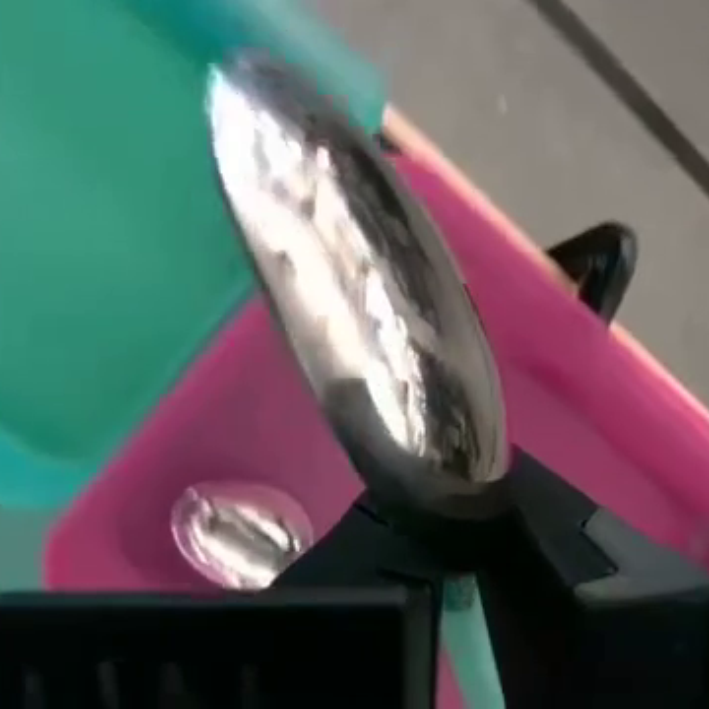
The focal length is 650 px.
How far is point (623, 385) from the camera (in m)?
0.279
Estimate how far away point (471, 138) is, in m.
1.359
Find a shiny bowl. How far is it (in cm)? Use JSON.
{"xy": [363, 337], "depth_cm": 7.3}
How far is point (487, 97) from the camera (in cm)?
139.1
